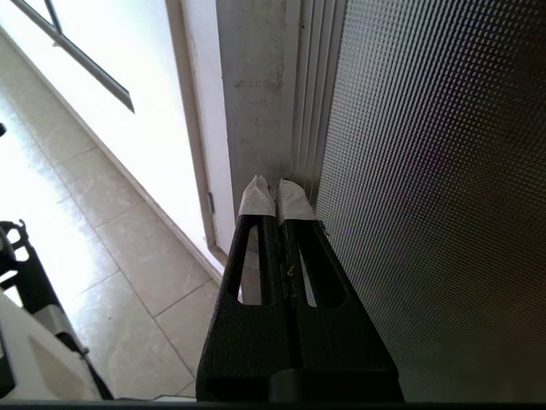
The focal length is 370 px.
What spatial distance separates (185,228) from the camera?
5.026ft

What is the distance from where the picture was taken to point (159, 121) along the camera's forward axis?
1132 millimetres

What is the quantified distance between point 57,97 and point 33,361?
261.3 cm

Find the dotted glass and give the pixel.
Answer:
(446, 199)

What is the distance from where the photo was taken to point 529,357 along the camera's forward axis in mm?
305

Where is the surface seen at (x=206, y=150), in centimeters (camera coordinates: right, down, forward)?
(-19.2, -15.8, 105.8)

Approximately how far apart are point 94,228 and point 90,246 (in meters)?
0.103

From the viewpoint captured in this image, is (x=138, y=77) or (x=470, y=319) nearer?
(x=470, y=319)

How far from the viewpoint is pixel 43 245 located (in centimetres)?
167.4

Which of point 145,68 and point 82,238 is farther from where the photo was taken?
point 82,238

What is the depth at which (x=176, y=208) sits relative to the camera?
1508 mm

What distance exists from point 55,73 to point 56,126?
0.322 m

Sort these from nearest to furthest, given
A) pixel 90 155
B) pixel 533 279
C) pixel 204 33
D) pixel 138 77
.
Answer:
pixel 533 279
pixel 204 33
pixel 138 77
pixel 90 155

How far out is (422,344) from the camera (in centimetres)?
38.2

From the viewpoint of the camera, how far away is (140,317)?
146.1 centimetres

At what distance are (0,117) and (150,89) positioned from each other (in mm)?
1892

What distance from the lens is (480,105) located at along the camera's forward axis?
0.230m

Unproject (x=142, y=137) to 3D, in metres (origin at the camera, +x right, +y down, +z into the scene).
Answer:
(-0.493, -0.254, 1.364)
